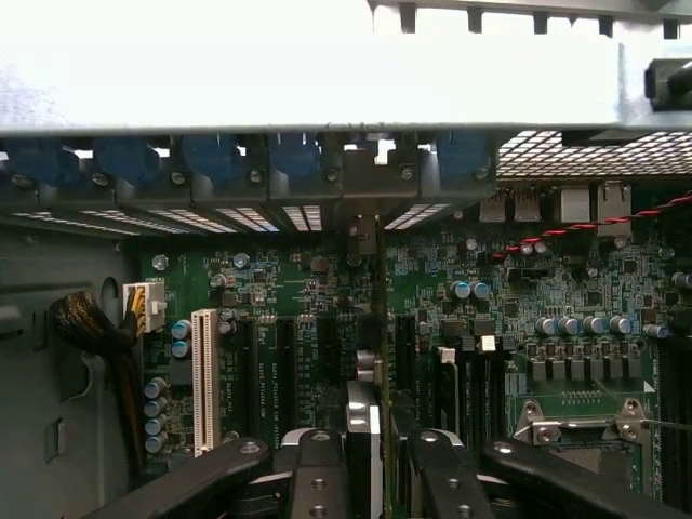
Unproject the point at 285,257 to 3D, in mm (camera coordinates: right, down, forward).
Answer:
(-31, -4, 222)

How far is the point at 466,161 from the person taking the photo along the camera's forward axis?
0.351 ft

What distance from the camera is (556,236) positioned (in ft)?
0.741

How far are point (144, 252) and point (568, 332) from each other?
0.226 m

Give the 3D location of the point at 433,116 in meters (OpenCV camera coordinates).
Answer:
(0.015, -0.026, 0.074)

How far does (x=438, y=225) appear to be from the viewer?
0.735ft

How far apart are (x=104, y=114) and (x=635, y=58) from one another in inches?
3.69

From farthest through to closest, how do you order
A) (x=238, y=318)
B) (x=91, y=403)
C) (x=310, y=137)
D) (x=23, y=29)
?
(x=238, y=318), (x=91, y=403), (x=310, y=137), (x=23, y=29)

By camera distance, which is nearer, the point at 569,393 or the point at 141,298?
the point at 141,298

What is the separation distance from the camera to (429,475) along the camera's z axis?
87mm

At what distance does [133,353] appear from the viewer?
21.1 centimetres

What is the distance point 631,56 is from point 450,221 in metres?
0.150

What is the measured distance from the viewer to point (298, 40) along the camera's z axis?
0.072m

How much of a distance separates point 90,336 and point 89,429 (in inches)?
2.22

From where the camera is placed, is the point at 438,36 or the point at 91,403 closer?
the point at 438,36

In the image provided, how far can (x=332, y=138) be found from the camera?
0.366 ft

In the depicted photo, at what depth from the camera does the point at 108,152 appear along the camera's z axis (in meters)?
0.098

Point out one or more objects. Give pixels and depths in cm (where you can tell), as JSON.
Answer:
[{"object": "green motherboard", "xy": [292, 324], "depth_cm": 21.9}, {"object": "gpu", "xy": [367, 417]}]
